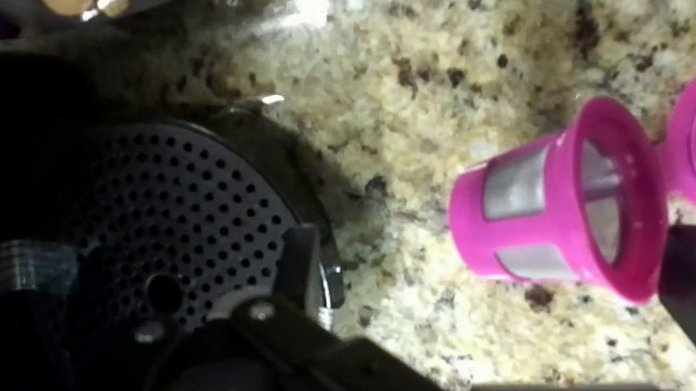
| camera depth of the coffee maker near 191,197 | 8.0 inches |
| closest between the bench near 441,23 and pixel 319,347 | Pixel 319,347 |
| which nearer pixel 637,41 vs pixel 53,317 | Pixel 637,41 |
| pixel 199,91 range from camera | 9.2 inches |
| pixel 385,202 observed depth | 8.6 inches |
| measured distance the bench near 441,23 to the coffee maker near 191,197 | 3.8 inches |
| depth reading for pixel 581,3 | 7.1 inches |
